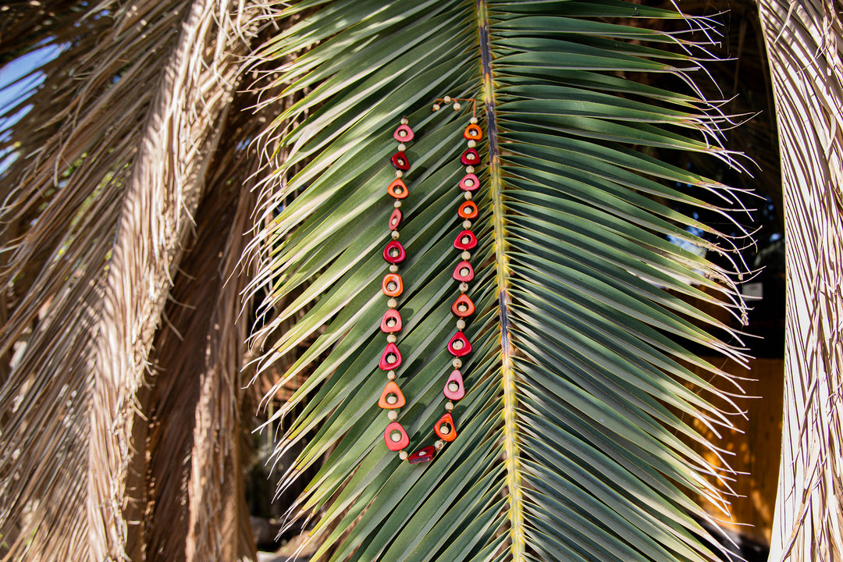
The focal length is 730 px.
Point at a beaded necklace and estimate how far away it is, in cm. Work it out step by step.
Position in the image: (396, 290)
Edge pixels: (413, 463), (446, 96)
Size in the image = √((446 − 413)² + (463 − 96)²) = 368 px
Actual size ≈ 41.0 cm
Distance from the camera = focal length × actual size ÷ size in the image = 730 × 41.0 ÷ 368 = 81.3 cm
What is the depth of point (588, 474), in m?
0.754
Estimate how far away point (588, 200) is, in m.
0.803
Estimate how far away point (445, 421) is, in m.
0.783
